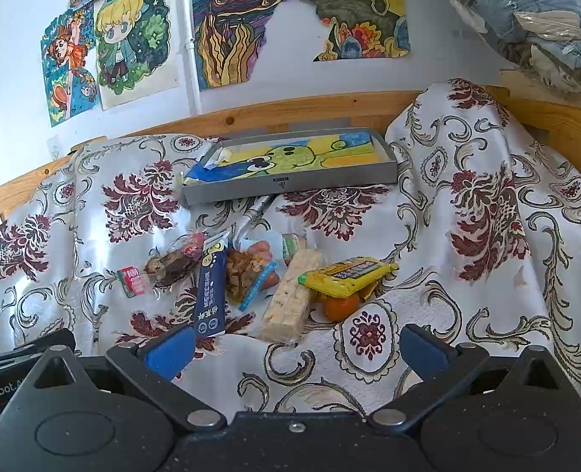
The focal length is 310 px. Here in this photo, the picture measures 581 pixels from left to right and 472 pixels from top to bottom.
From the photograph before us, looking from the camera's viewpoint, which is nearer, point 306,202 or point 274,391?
point 274,391

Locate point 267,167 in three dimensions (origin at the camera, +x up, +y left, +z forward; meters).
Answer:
(0.133, 0.045, 0.605)

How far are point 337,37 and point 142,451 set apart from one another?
80.1 cm

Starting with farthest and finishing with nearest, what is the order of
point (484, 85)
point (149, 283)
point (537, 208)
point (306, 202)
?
point (484, 85)
point (306, 202)
point (149, 283)
point (537, 208)

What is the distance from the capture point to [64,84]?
71.6 centimetres

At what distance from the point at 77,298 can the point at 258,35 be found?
0.677m

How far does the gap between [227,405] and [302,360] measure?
0.243ft

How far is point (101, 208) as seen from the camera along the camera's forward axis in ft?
1.523

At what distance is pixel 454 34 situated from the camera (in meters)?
0.593

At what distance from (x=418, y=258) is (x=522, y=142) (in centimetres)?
28.7

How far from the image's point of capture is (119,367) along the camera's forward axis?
7.0 cm

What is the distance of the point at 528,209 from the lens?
0.877 feet

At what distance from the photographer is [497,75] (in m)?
0.610

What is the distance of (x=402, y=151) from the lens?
49.9cm

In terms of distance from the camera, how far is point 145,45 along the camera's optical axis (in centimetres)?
66.9

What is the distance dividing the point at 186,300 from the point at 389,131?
0.471 metres

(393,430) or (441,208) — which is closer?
(393,430)

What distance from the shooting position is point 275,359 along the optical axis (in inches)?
9.86

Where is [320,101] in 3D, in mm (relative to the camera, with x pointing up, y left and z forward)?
(298, -64, 651)

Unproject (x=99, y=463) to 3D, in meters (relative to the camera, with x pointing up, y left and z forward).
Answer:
(-0.038, 0.033, 0.036)

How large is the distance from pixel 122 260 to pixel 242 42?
57.6 cm

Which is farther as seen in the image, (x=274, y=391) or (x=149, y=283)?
(x=149, y=283)

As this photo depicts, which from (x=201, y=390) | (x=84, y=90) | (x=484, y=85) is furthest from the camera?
(x=84, y=90)
